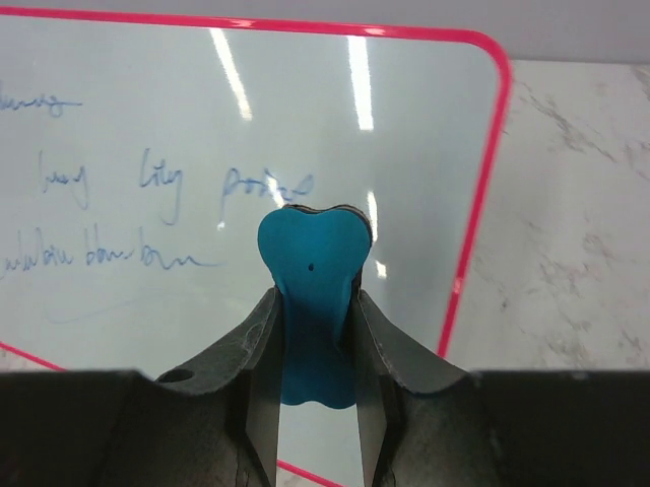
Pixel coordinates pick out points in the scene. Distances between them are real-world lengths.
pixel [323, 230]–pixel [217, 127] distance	152mm
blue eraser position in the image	[310, 249]
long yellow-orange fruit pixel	Not in view
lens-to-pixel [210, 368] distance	79mm
